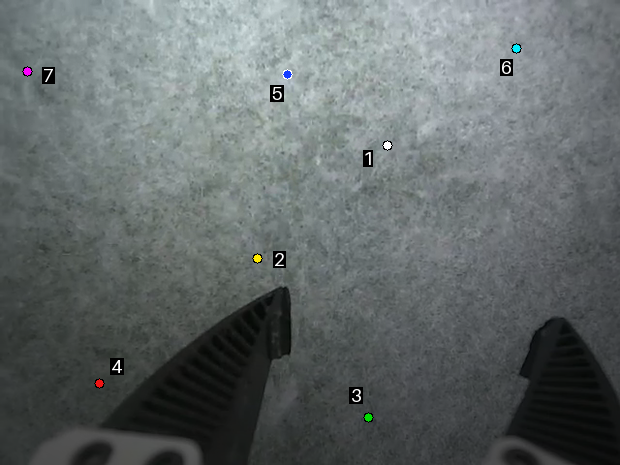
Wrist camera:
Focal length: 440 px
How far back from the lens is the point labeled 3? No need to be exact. 17 cm.
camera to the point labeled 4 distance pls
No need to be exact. 17 cm.
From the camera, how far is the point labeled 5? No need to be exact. 17 cm.
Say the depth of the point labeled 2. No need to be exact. 17 cm.
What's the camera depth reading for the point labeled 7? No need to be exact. 17 cm.
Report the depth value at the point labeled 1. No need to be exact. 17 cm.
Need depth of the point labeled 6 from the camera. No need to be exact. 17 cm.
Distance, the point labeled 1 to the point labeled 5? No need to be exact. 5 cm.
